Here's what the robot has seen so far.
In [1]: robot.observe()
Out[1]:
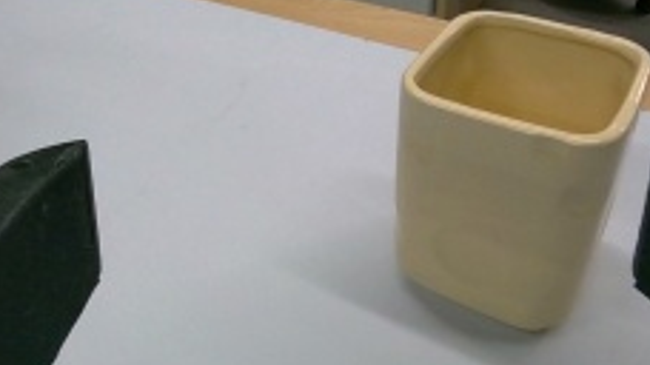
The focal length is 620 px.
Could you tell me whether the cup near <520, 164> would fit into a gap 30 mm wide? No
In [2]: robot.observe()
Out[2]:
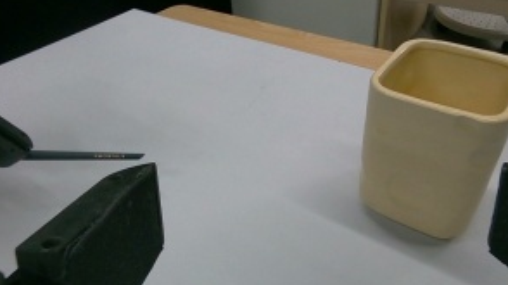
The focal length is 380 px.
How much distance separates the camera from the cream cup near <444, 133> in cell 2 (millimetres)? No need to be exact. 204 mm
